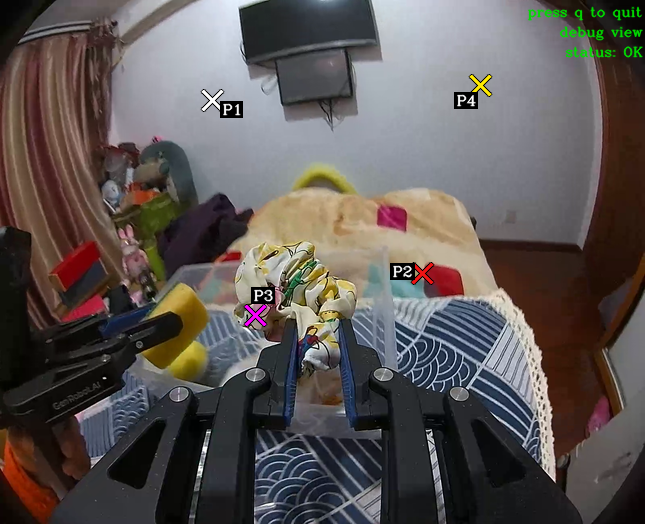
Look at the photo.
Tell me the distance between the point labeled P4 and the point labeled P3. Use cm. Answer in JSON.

{"value_cm": 162.3}

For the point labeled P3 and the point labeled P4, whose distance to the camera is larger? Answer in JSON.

{"value": "point labeled P4"}

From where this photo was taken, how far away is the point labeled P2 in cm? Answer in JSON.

{"value_cm": 48.4}

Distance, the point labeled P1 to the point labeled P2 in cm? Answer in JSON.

{"value_cm": 157.6}

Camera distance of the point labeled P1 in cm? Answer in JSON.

{"value_cm": 122.5}

